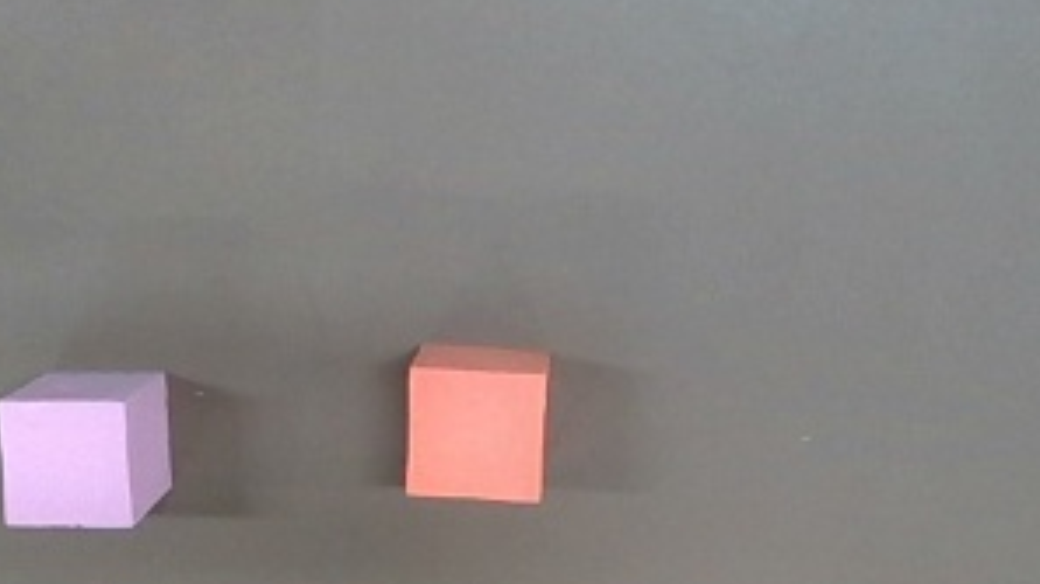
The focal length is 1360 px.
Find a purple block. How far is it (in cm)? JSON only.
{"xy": [78, 435], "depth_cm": 61.2}
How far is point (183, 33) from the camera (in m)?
0.638
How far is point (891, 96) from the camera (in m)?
0.630
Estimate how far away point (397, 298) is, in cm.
65.9
